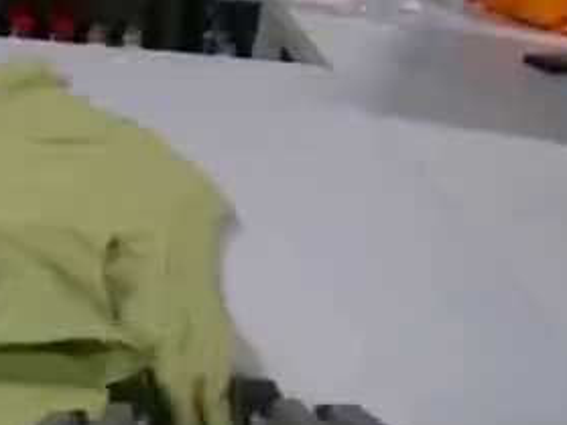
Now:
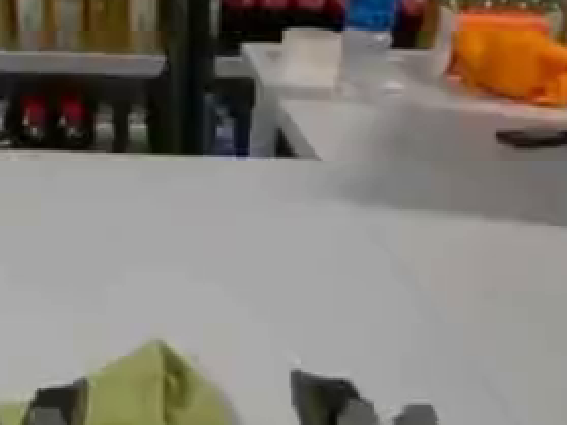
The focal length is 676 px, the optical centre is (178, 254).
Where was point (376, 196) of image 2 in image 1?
[396, 107]
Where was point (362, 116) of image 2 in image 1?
[378, 34]
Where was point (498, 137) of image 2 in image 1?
[527, 60]
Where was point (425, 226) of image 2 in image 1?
[451, 139]
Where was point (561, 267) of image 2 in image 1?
out of view
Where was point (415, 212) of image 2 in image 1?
[440, 125]
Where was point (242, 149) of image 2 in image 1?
hidden
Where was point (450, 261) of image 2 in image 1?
[480, 175]
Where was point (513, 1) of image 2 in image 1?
out of view
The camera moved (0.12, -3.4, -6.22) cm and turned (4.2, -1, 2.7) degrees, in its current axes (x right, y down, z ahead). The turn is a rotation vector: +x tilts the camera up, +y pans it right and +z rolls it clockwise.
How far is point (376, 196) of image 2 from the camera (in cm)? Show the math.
Match in image 1: (396, 107)
Lens distortion: small
With the camera's turn undone = (396, 107) rotated by (-4.2, 1, -2.7) degrees = (400, 147)
Shift in y = 147 - 196 = -49 px
Pixels from centre = 147 - 254 = -107 px
Depth = (focal length × move down - pixels from centre × move ahead) / shift = (676 × (-3.4) - (-107) × (-6.22)) / (-49) = (-2298.4 - 665.54) / (-49) = -2963.94 / (-49) = 60.5 cm
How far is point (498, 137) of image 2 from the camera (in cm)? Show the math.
Match in image 1: (527, 60)
Lens distortion: small
With the camera's turn undone = (527, 60) rotated by (-4.2, 1, -2.7) degrees = (527, 95)
Shift in y = 95 - 137 = -42 px
Pixels from centre = 95 - 254 = -159 px
Depth = (focal length × move down - pixels from centre × move ahead) / shift = (676 × (-3.4) - (-159) × (-6.22)) / (-42) = (-2298.4 - 988.98) / (-42) = -3287.38 / (-42) = 78.3 cm
